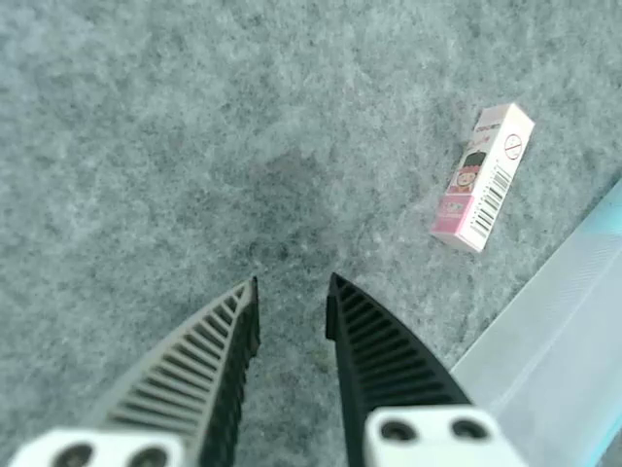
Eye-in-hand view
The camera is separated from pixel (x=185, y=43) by 15.3 centimeters.
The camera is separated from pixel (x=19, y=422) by 12.9 centimeters.
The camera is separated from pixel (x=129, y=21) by 14.5 centimeters.
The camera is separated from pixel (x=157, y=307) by 14.7 centimeters.
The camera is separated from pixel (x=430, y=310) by 20.4 centimeters.
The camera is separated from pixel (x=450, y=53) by 20.6 centimeters.
